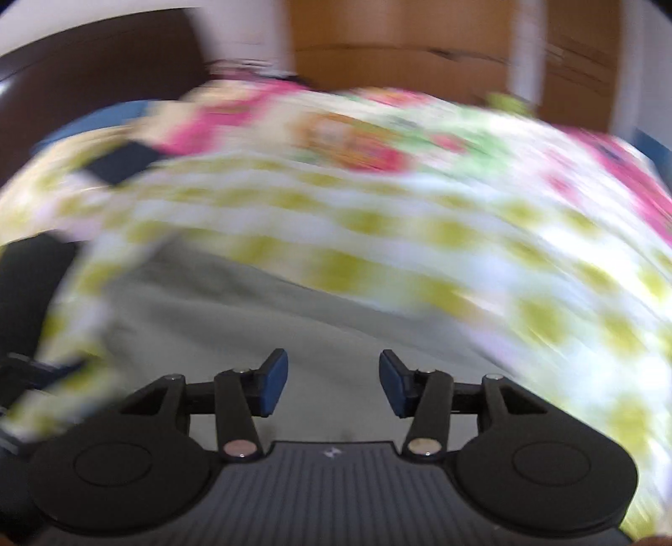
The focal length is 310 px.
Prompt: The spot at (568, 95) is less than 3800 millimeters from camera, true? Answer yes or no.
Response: yes

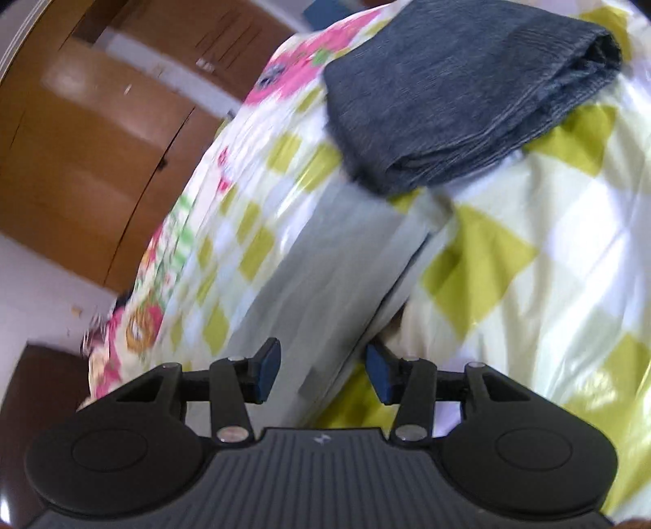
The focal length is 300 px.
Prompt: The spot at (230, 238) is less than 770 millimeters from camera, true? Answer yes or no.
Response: yes

